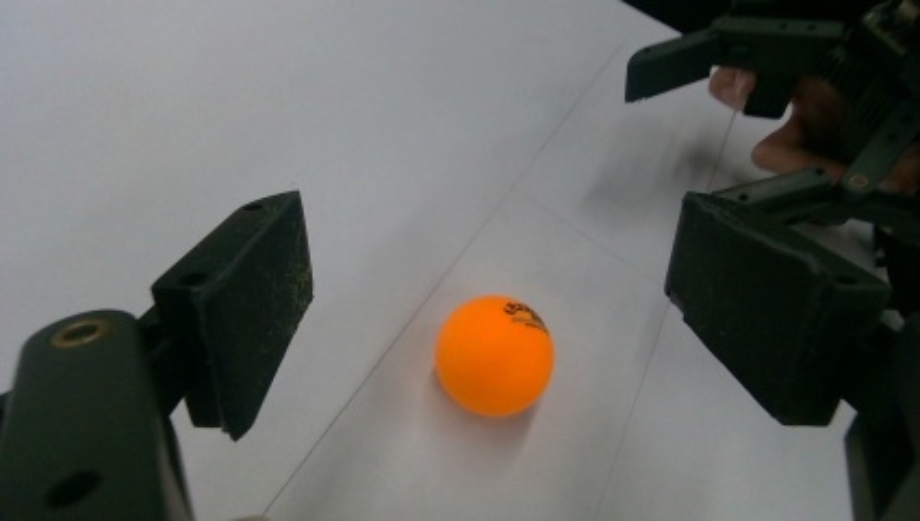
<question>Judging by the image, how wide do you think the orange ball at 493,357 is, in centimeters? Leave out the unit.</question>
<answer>3.7</answer>
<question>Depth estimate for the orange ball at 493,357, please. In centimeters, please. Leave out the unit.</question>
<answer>14.3</answer>
